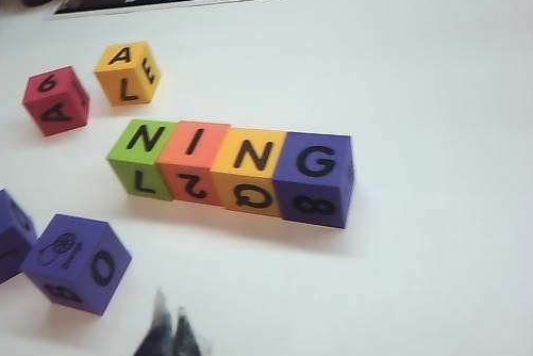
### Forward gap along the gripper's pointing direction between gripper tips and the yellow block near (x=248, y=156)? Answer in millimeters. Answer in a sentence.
In the pointing direction, the distance still to close between the jaws and the yellow block near (x=248, y=156) is 262 mm.

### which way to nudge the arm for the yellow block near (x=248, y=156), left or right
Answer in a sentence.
Aligning the TCP with the yellow block near (x=248, y=156) requires a shift to the right.

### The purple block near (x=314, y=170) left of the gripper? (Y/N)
N.

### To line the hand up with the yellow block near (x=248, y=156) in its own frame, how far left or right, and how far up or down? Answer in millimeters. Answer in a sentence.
The in-plane displacement from the gripper axis to the yellow block near (x=248, y=156) amounts to 28 mm right and 133 mm down.

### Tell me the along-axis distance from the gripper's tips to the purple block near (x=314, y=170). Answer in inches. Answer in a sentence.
The along-axis distance from the fingertips to the purple block near (x=314, y=170) works out to 9 in.

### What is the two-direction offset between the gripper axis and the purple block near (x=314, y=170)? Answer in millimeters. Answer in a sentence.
To line the gripper up with the purple block near (x=314, y=170) in its own frame, it should move 76 mm right and 126 mm down.

